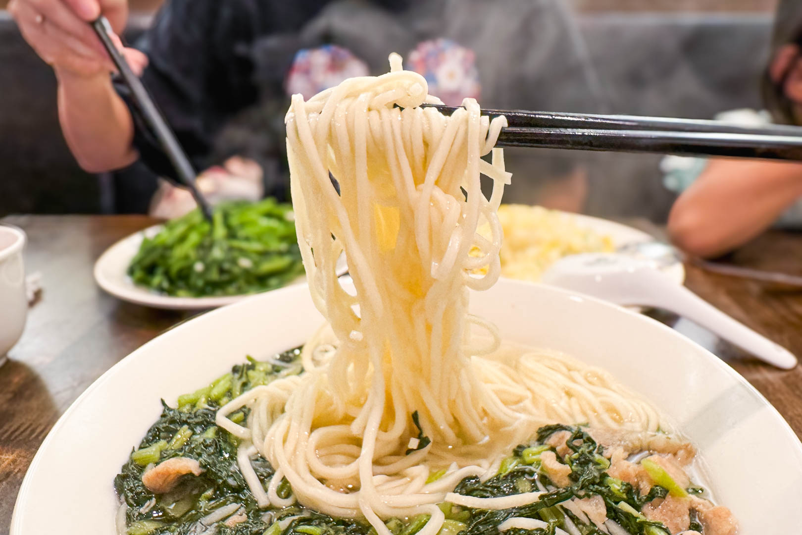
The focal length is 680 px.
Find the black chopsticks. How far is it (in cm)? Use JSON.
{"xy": [153, 119], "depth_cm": 52.4}
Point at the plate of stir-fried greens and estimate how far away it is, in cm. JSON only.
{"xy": [205, 257], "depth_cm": 59.5}
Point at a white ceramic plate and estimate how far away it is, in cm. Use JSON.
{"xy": [140, 294], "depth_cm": 51.5}
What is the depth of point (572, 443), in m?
0.379
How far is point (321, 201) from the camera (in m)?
0.358
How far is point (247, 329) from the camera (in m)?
0.439
